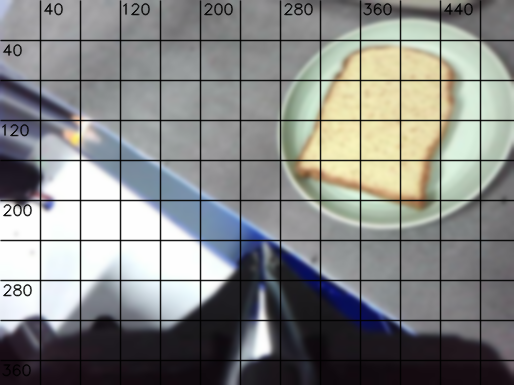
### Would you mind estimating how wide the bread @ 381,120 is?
10.9 centimetres

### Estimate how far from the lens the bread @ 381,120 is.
32.1 centimetres

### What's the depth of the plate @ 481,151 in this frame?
29.5 centimetres

